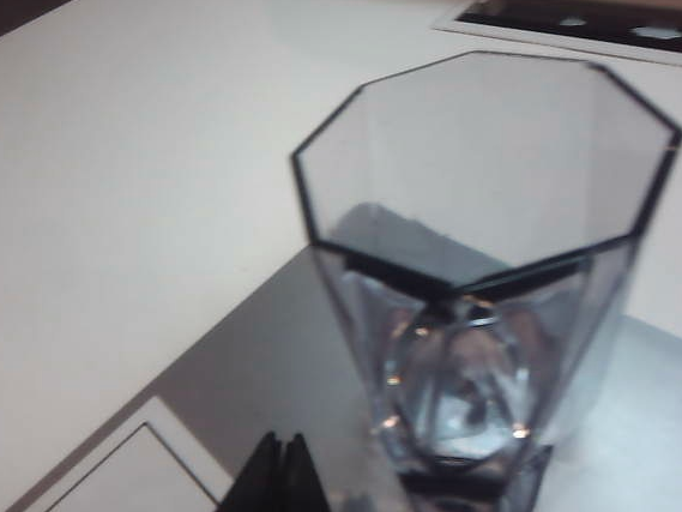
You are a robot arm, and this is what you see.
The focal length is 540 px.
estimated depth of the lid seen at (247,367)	21.9 cm
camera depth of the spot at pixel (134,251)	31.8 cm
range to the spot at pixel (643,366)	18.6 cm
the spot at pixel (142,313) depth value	28.2 cm
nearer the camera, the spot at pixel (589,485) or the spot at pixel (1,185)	The spot at pixel (589,485)
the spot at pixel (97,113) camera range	45.7 cm
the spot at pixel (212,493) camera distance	18.6 cm
